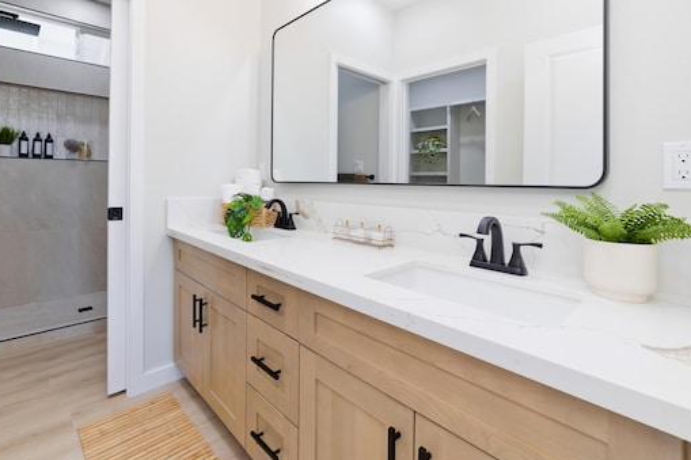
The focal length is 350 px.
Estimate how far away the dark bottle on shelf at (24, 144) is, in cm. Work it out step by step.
Endpoints: (23, 131), (23, 158)
Real size ≈ 21.5 cm
Apparent size = 158 - 131 = 27 px
Depth = focal length · real size / apparent size = 350 · 21.5 / 27 = 278.7 cm
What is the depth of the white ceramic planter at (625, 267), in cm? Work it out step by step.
Endpoints: (583, 270), (658, 270)
Real size ≈ 16.9 cm
Apparent size = 658 - 583 = 75 px
Depth = focal length · real size / apparent size = 350 · 16.9 / 75 = 78.9 cm
